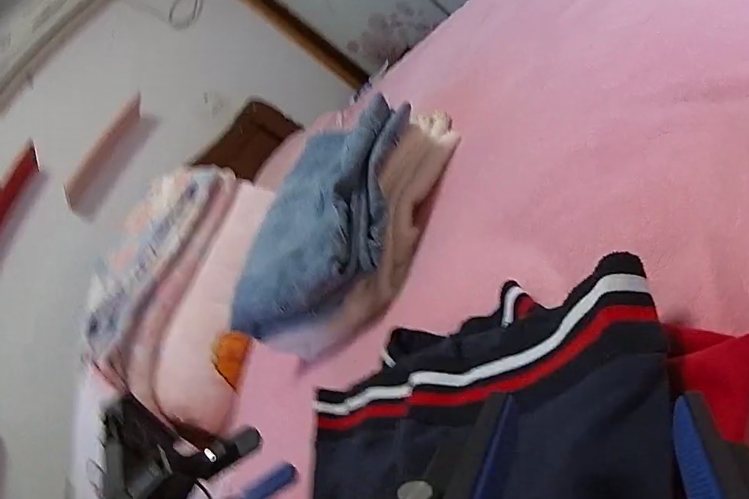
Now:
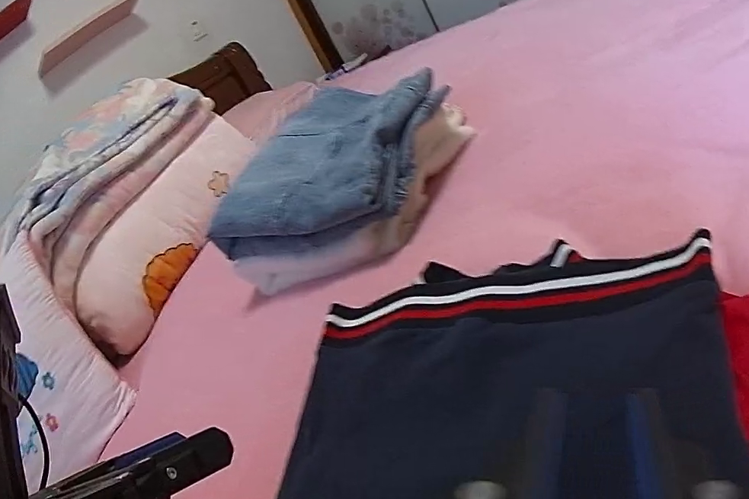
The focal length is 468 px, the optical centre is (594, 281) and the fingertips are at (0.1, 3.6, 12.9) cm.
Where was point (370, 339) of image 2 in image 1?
[353, 434]
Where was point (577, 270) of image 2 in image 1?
[516, 334]
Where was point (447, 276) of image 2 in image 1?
[416, 343]
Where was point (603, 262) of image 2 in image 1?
[544, 316]
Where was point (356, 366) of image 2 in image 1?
[347, 462]
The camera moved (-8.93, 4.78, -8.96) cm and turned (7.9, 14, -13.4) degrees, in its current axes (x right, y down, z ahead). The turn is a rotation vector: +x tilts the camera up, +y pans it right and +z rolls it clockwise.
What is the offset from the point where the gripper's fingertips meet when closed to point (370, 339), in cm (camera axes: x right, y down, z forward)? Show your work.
Same point in image 1: (353, 434)
Lens distortion: too large to triangulate
Depth ≈ 32.2 cm
Right of the camera ≈ -16.8 cm
Down from the camera ≈ 4.3 cm
From the fingertips = (right, down, depth) - fingertips = (-16.8, 4.3, 32.2) - (0.1, 3.6, 12.9) = (-16.9, 0.7, 19.3) cm
Is that point where the fingertips would close? no
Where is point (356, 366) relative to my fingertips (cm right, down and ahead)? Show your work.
Same point in image 1: (347, 462)
Lens distortion: too large to triangulate
Depth ≈ 31.3 cm
Right of the camera ≈ -17.8 cm
Down from the camera ≈ 6.3 cm
From the fingertips = (right, down, depth) - fingertips = (-17.8, 6.3, 31.3) - (0.1, 3.6, 12.9) = (-17.9, 2.7, 18.4) cm
Is that point where the fingertips would close? no
